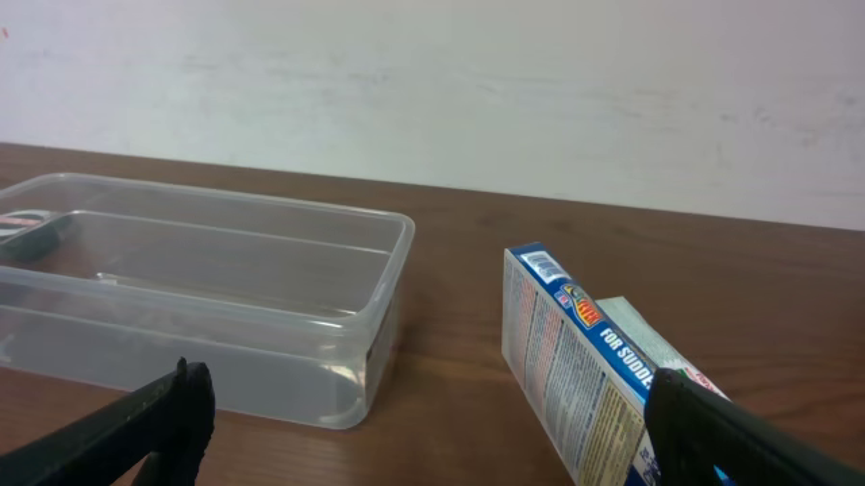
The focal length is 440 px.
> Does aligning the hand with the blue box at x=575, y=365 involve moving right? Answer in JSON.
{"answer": true}
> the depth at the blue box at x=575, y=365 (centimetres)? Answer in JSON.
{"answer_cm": 23.2}
